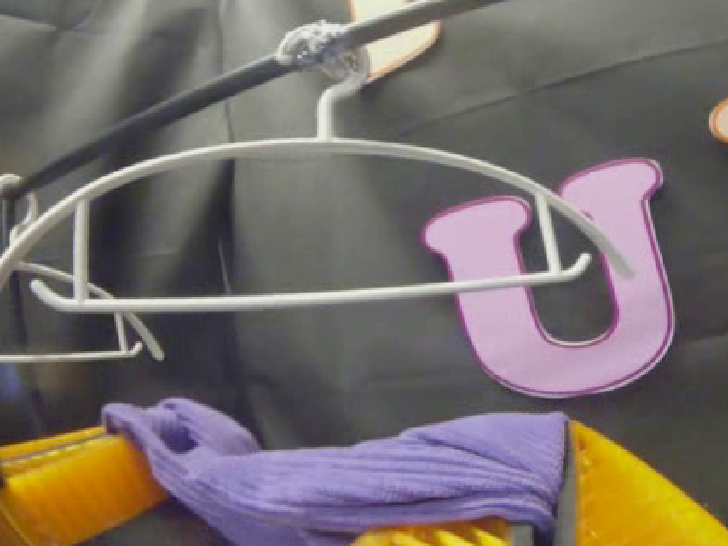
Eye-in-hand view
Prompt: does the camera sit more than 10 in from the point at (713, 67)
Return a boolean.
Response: true

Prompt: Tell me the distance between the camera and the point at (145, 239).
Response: 27.7 in

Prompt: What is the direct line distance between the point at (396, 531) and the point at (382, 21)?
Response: 12.4 in

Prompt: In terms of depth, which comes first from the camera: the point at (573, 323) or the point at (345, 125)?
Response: the point at (573, 323)

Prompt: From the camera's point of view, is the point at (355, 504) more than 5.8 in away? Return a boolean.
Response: false

